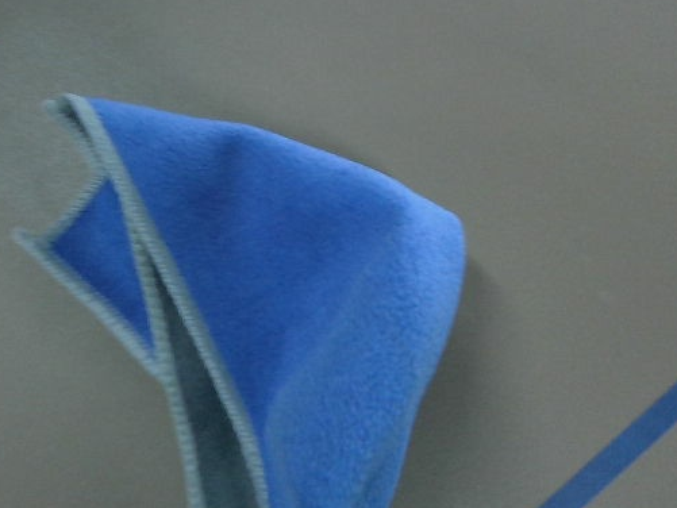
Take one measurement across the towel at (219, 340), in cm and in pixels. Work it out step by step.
Physical size ≈ 13.5 cm
Edges: (186, 483), (268, 131)
Apparent size = sqrt((268 - 186)^2 + (483 - 131)^2) = 361 px
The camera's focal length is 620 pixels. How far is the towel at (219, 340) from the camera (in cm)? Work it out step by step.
Depth = focal length * physical size / apparent size = 620 * 13.5 / 361 = 23.2 cm
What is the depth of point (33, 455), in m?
0.246
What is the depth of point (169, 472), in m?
0.242
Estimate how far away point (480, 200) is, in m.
0.253
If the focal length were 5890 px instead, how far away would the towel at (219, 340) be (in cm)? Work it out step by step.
Depth = focal length * physical size / apparent size = 5890 * 13.5 / 361 = 220.3 cm
